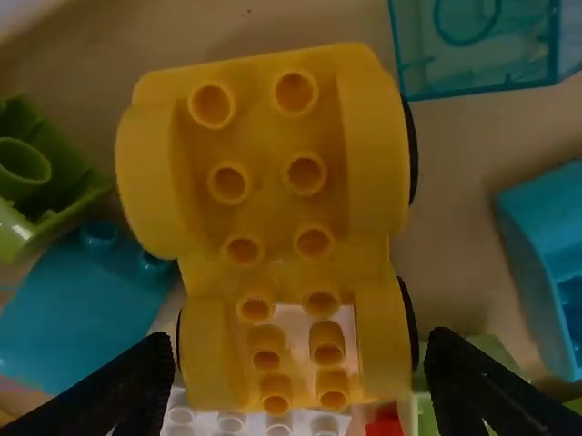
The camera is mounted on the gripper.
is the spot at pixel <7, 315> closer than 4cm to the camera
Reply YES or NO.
NO

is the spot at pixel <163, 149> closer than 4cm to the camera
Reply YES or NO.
NO

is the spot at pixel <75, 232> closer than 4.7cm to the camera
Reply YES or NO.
NO

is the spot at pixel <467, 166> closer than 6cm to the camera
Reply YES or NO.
NO

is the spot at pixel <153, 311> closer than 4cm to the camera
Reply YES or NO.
NO

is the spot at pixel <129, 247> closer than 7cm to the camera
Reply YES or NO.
NO

